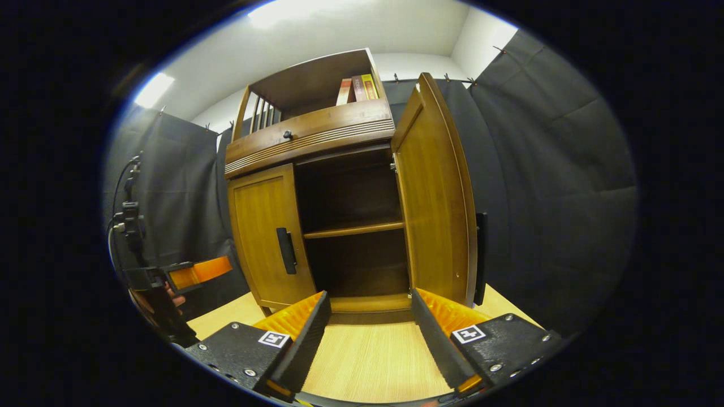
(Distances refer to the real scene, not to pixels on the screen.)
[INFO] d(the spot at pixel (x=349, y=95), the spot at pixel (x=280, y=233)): 64cm.
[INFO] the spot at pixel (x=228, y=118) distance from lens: 108cm.
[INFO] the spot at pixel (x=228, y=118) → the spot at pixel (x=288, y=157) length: 139cm.
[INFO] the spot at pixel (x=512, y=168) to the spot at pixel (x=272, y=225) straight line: 121cm.
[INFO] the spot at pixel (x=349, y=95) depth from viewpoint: 61cm.
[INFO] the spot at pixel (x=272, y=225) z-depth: 48cm.
